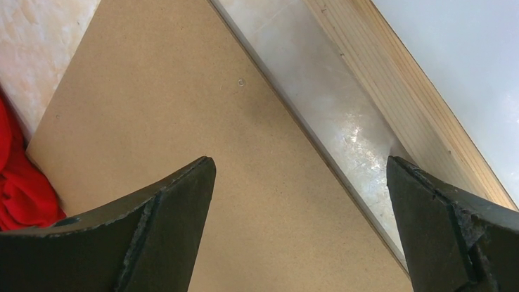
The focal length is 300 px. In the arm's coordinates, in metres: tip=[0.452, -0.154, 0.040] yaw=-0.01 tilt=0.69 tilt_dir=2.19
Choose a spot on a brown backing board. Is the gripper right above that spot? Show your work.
Brown backing board: pixel (151, 108)
Spot straight below the gripper: (314, 149)
Gap right in the image ≈ -0.122 m
Gap up in the image ≈ 0.008 m
Image right, in the arm's axes = (cos(yaw), sin(yaw)) = (cos(-0.01), sin(-0.01)) = (1.000, -0.010)
Image up, in the arm's axes = (-sin(yaw), cos(yaw)) = (0.010, 1.000)
Move = gap right × image right + gap up × image up = -0.122 × (1.000, -0.010) + 0.008 × (0.010, 1.000) = (-0.122, 0.009) m
Target = tip + move = (0.452, -0.154) + (-0.122, 0.009) = (0.330, -0.145) m
Length of the move = √((-0.122)² + 0.009²) = 0.122 m
Lined up (within 0.02 m)? 0.122 ≥ 0.02, so no
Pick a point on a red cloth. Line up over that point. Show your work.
Red cloth: pixel (27, 197)
Spot straight below the gripper: (314, 149)
Gap right in the image ≈ -0.287 m
Gap up in the image ≈ -0.096 m
Image right, in the arm's axes = (cos(yaw), sin(yaw)) = (cos(-0.01), sin(-0.01)) = (1.000, -0.010)
Image up, in the arm's axes = (-sin(yaw), cos(yaw)) = (0.010, 1.000)
Move = gap right × image right + gap up × image up = -0.287 × (1.000, -0.010) + (-0.096) × (0.010, 1.000) = (-0.288, -0.093) m
Target = tip + move = (0.452, -0.154) + (-0.288, -0.093) = (0.164, -0.247) m
Length of the move = √((-0.288)² + (-0.093)²) = 0.303 m
Lined up before the move (within 0.02 m)? 0.303 ≥ 0.02, so no
